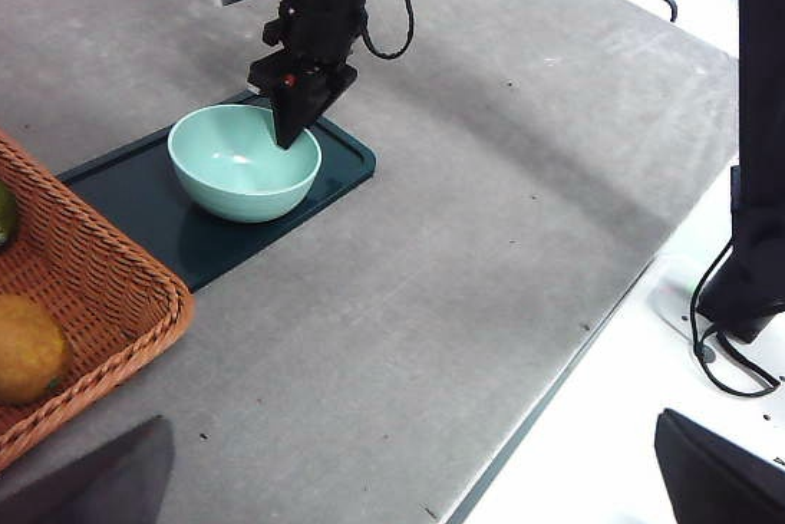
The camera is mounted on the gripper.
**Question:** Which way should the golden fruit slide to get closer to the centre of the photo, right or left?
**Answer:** right

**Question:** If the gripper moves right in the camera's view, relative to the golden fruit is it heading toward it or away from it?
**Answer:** away from it

